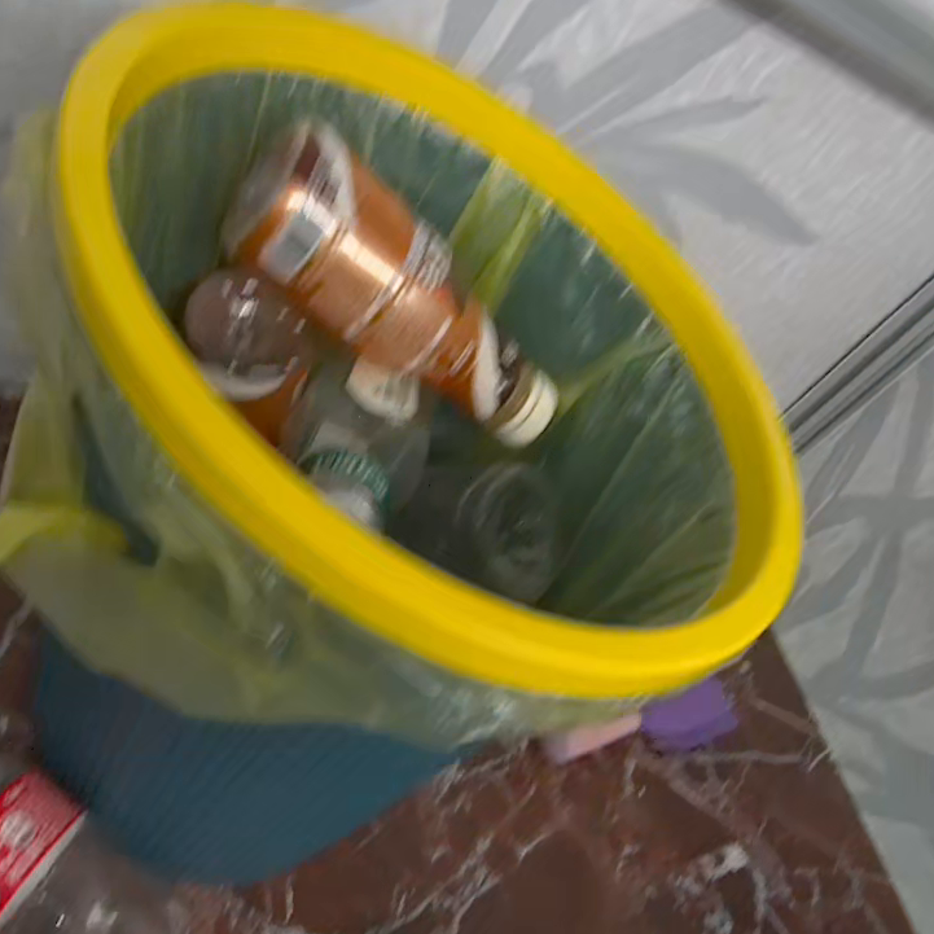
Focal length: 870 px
- If you stood behind the camera looking the way it points, which hand would be on the side of the yellow-rimmed bin located at (264, 678): left or right?
- Left.
- If the robot turns its camera a little to the right, does the brown bottle located at (325, 229) move toward the middle of the view?
- No.
